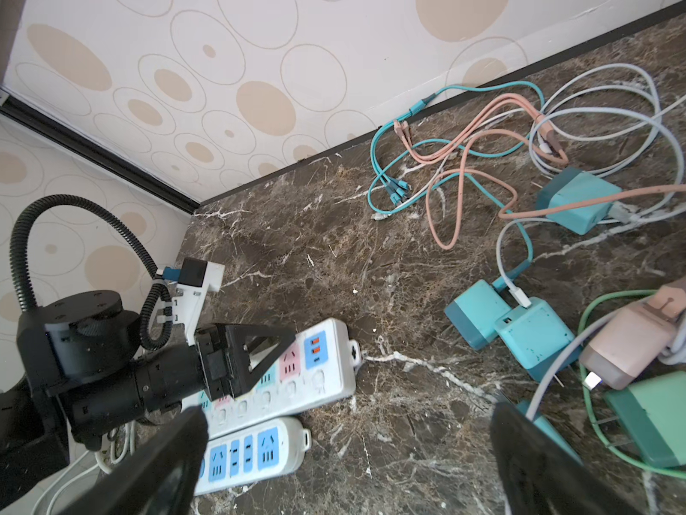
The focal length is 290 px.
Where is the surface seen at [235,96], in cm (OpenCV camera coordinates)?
(-18.4, -25.9, 49.5)

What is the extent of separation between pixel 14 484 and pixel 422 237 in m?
0.407

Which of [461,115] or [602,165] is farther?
[461,115]

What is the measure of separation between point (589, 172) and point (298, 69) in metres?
0.393

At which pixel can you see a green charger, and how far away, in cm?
(672,414), 16.9 cm

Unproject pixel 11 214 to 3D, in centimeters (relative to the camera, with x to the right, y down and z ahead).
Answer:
(-64.3, -7.8, 57.2)

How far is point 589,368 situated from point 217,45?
55.1cm

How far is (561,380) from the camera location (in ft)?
0.733

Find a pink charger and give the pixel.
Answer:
(633, 352)

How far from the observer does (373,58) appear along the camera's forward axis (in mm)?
399

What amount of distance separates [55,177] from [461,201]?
0.815 metres

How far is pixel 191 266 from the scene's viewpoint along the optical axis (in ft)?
1.098

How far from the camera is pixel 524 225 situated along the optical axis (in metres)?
0.279

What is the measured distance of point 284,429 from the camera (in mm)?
321

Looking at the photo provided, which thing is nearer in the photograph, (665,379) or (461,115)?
(665,379)

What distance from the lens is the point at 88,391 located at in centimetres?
26.8

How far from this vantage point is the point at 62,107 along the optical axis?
0.577 meters

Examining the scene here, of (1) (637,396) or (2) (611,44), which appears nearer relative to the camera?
(1) (637,396)

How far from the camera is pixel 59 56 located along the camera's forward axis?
0.476 metres
